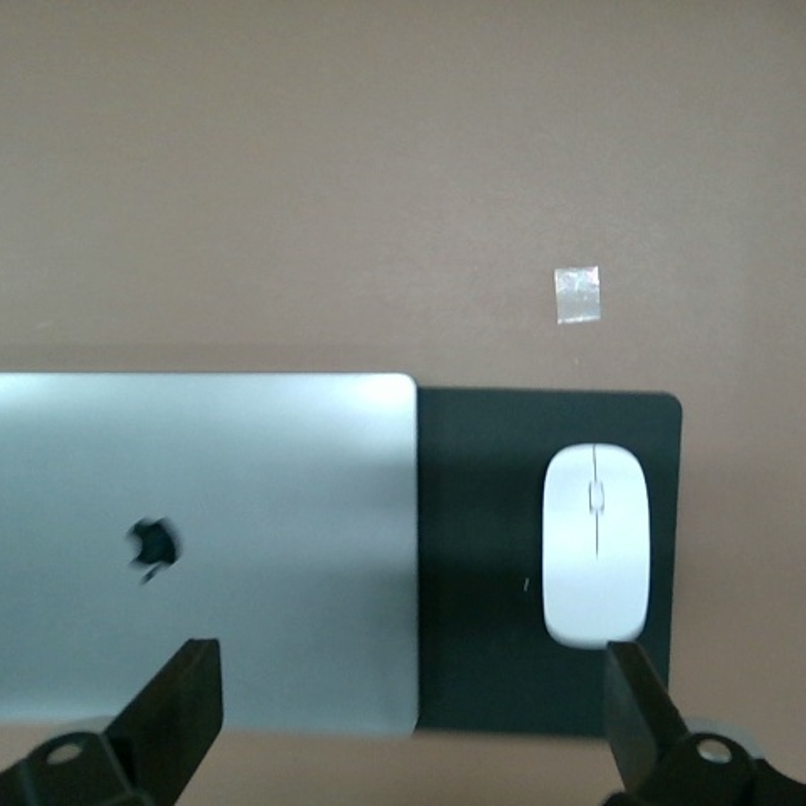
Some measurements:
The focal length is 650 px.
<question>The mouse at (596, 528) sideways from the fingers: how far? Round it.</question>
<answer>Around 4 inches right.</answer>
<question>Distance the end effector must still advance to draw even with the mouse at (596, 528)? Round it.</question>
<answer>8 inches along the approach axis.</answer>
